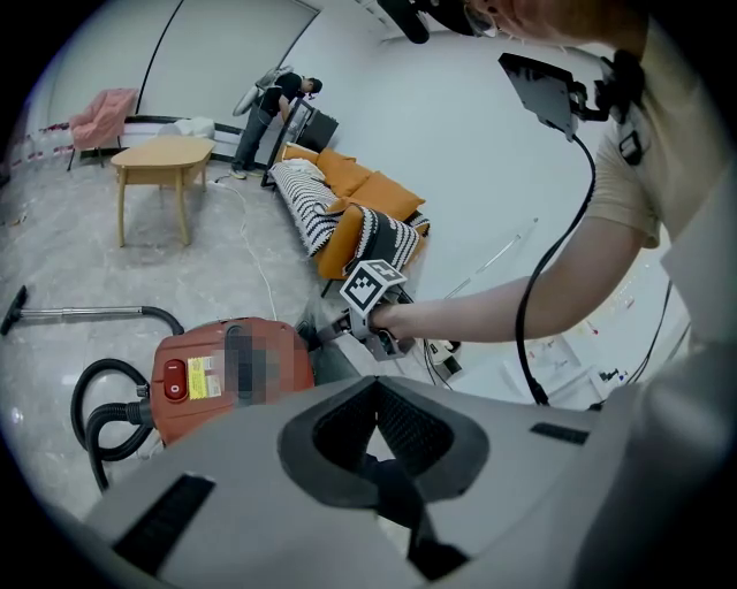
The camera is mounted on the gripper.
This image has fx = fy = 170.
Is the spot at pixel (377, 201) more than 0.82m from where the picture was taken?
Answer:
Yes
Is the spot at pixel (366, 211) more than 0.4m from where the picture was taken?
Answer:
Yes
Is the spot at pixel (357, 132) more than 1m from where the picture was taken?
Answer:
Yes
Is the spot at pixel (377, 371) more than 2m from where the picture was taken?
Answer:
No
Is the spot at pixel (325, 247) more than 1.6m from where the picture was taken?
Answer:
No
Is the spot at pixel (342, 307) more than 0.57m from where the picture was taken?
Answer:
Yes
